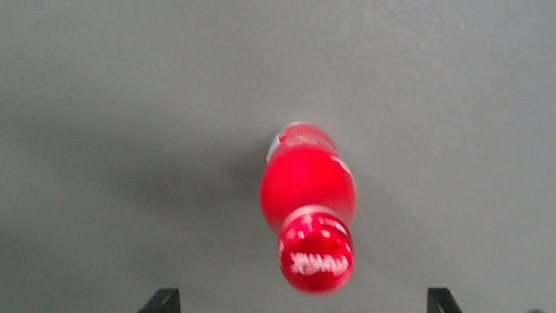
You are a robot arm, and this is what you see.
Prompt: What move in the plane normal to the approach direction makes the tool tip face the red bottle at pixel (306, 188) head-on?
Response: 0 cm to the right; 3 cm up

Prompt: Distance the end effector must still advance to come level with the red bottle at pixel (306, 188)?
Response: about 5 cm

